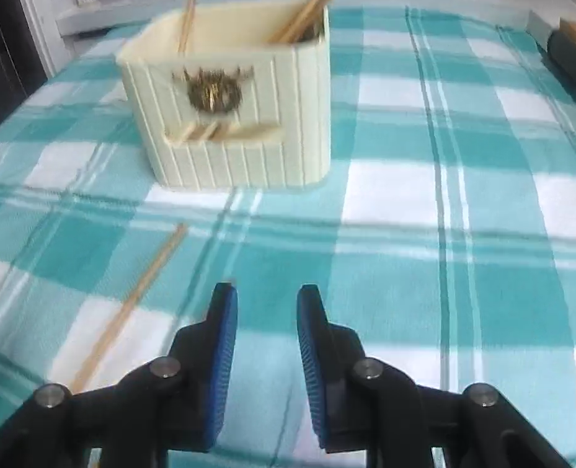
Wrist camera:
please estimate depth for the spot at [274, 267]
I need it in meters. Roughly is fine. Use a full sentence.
In camera coordinates, the spot at [274, 267] has a depth of 0.26 m.
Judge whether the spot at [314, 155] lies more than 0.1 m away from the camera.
Yes
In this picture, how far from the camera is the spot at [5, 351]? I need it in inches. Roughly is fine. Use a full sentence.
From the viewpoint of this photo, the spot at [5, 351] is 8 in away.
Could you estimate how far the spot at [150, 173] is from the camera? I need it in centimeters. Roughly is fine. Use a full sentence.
Relative to the camera, the spot at [150, 173] sits at a depth of 34 cm.
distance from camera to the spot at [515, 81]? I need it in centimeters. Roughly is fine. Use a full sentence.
The z-distance from the camera to the spot at [515, 81] is 41 cm.
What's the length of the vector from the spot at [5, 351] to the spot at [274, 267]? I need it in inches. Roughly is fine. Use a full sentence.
In the real scene, the spot at [5, 351] and the spot at [274, 267] are separated by 8 in, point to point.
